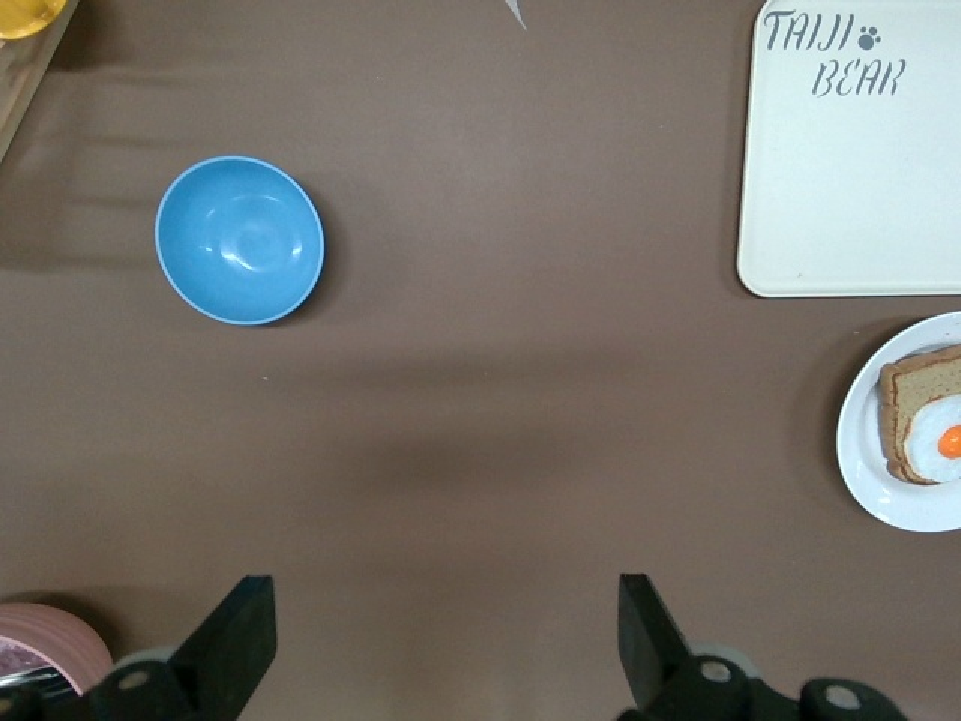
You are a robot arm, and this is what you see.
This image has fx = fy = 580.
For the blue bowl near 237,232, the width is 13 centimeters.
